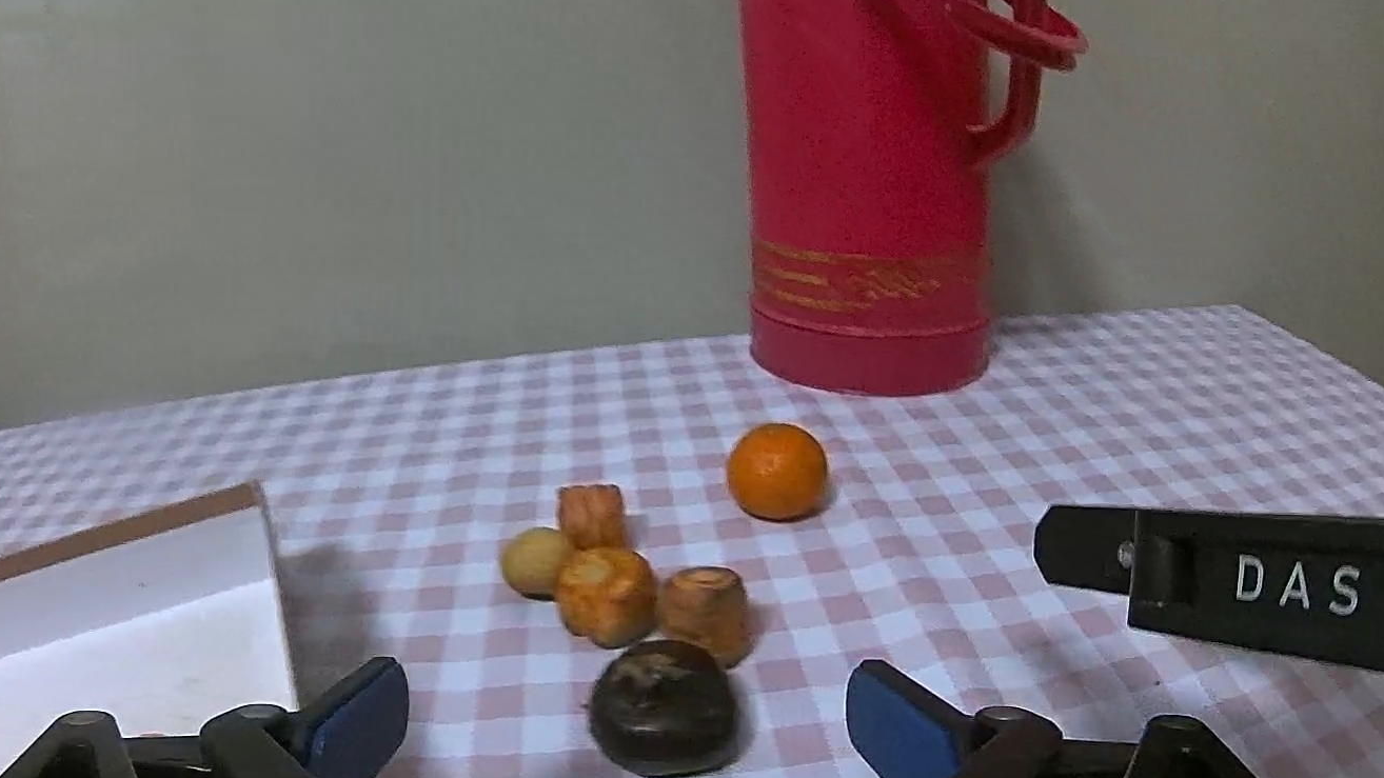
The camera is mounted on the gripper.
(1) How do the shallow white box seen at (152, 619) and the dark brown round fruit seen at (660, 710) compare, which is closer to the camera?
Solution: The dark brown round fruit, I think.
